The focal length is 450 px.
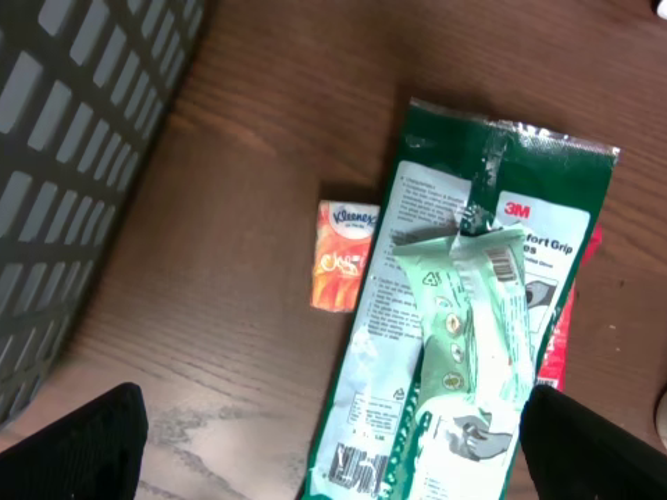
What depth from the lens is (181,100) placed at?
0.333 metres

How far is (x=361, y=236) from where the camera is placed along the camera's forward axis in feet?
1.006

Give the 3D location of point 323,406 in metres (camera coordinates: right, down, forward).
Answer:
(-0.008, 0.115, 0.332)

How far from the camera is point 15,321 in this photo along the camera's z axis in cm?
20.9

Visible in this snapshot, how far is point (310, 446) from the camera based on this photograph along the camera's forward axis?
330 millimetres

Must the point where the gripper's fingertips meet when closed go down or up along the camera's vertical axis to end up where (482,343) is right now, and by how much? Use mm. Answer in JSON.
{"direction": "down", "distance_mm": 24}

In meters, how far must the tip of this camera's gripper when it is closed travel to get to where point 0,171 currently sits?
0.137

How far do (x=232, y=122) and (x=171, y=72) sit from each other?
0.064 metres

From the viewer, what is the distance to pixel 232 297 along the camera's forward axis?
0.329m

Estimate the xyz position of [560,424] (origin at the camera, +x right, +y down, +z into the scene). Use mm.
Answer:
(41, 32, 82)

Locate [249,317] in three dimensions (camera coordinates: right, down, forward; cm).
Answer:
(-6.2, 4.9, 33.0)

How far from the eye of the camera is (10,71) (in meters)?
0.134

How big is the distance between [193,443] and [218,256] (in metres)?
0.136

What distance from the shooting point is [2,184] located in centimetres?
15.3

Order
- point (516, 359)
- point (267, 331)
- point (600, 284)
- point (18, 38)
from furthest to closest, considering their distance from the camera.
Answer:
point (600, 284)
point (267, 331)
point (516, 359)
point (18, 38)

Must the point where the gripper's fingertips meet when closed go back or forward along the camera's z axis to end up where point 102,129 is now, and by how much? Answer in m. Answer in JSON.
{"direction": "forward", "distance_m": 0.117}

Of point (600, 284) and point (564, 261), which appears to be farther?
point (600, 284)

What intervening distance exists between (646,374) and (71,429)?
0.411 m

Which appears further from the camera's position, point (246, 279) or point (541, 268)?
point (246, 279)

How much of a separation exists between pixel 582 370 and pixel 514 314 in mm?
126

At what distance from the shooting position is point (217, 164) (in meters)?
0.333

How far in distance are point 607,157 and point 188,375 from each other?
32.1cm

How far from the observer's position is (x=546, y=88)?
35.9 centimetres

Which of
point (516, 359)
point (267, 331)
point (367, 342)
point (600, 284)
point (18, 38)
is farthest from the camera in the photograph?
point (600, 284)

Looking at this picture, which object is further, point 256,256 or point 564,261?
point 256,256

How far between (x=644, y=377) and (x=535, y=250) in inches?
6.43

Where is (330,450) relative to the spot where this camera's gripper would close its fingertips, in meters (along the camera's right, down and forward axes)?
(-0.001, 0.105, 0.217)
